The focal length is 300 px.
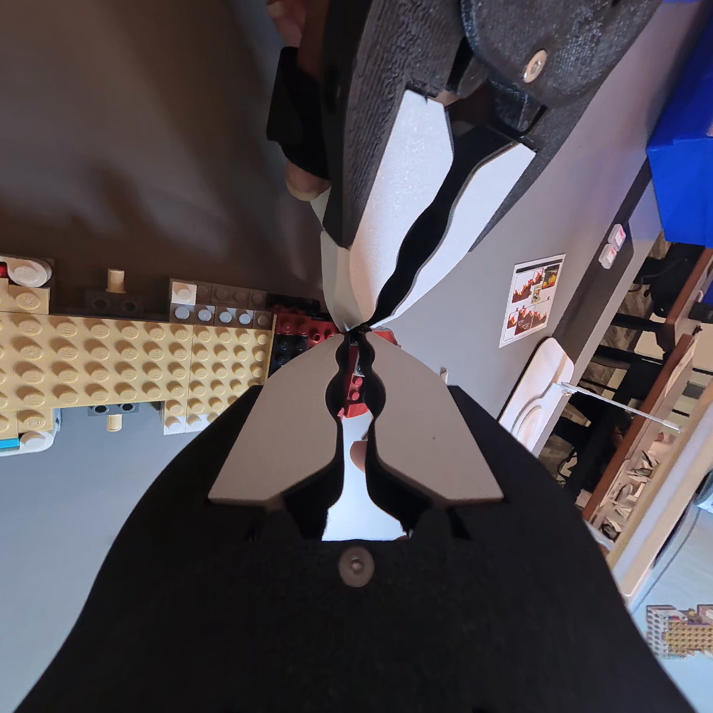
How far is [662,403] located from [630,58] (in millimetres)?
1577

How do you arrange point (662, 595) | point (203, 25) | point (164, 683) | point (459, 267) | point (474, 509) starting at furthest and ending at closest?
point (662, 595)
point (459, 267)
point (203, 25)
point (474, 509)
point (164, 683)

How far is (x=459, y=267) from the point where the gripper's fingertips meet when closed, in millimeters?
131

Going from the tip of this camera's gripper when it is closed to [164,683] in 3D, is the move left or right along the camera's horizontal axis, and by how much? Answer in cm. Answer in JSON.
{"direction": "left", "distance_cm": 2.4}

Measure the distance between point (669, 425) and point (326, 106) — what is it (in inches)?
16.39

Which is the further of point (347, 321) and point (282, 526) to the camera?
point (347, 321)

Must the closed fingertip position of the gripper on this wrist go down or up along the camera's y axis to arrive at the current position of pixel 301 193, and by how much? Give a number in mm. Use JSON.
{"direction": "up", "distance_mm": 46}

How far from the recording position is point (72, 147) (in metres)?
0.098

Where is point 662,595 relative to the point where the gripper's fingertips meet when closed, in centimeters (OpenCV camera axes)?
(27.3, 22.2, 12.3)

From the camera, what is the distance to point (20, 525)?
124 mm

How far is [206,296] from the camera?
126 millimetres

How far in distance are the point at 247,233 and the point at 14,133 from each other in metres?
0.072

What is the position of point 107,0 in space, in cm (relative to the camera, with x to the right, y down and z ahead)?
(-7.6, -10.9, 9.2)

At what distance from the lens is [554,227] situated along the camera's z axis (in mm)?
290

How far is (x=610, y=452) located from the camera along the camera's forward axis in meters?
1.360

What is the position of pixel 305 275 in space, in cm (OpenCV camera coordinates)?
(-2.7, -4.3, 16.0)

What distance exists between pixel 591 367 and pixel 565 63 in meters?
3.785

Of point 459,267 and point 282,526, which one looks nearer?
point 282,526

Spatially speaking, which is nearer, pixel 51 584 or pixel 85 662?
pixel 85 662

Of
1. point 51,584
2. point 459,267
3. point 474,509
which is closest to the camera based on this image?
point 474,509

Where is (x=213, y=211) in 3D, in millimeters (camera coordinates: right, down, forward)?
(-60, -61, 126)

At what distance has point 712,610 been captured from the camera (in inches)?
9.87

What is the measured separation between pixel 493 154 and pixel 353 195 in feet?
0.166

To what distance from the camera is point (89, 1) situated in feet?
0.296

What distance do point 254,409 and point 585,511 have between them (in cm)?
166.2

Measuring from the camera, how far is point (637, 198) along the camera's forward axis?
1.253ft

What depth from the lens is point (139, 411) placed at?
0.136m
